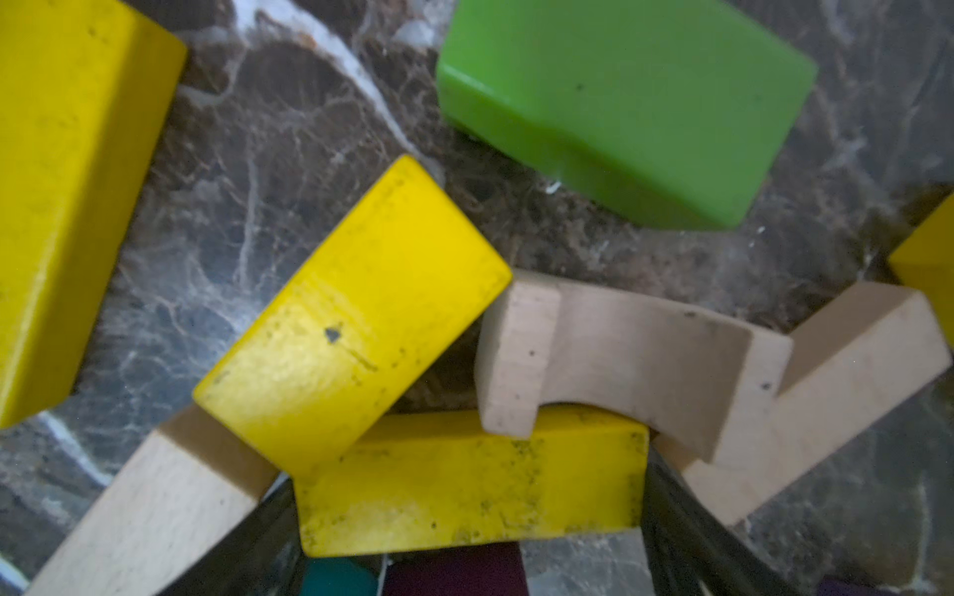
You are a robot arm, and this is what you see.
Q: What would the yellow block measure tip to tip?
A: 8.6 centimetres
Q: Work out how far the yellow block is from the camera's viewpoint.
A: 8.2 centimetres
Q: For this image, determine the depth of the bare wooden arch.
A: 8.5 centimetres
